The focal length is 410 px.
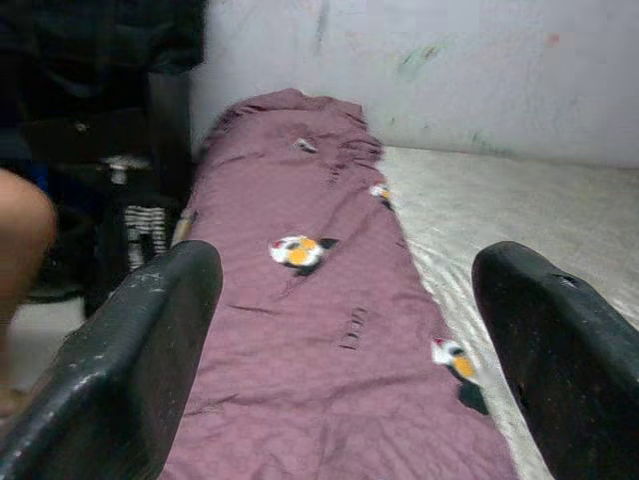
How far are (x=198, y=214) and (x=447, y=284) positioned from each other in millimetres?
513

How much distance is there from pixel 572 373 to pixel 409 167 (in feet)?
3.87

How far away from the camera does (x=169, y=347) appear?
2.71 inches

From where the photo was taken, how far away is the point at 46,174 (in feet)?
3.30

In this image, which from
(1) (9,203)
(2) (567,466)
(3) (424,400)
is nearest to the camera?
(2) (567,466)

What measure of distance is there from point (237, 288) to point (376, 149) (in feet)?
2.25

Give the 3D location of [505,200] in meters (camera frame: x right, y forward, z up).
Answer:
(0.493, 1.087, 0.106)

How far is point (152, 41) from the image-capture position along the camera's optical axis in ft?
2.68

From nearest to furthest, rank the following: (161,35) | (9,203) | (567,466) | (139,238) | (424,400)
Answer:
(567,466) → (424,400) → (9,203) → (161,35) → (139,238)

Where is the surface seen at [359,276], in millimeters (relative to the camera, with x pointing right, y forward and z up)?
(64, 697, -63)

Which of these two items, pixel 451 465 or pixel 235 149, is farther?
pixel 235 149

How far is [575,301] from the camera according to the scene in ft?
0.22

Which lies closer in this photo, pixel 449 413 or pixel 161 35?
pixel 449 413

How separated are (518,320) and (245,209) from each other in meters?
0.79

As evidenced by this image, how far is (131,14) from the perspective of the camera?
78.9 cm

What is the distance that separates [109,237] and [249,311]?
588 millimetres

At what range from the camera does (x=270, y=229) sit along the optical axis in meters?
0.79

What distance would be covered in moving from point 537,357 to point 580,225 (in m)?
1.12

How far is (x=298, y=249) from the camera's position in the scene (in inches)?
29.29

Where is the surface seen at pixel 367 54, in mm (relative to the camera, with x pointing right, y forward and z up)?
(136, 1209, 556)

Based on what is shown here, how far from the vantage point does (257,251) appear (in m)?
0.73

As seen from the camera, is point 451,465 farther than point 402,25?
No

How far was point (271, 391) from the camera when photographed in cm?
48.7
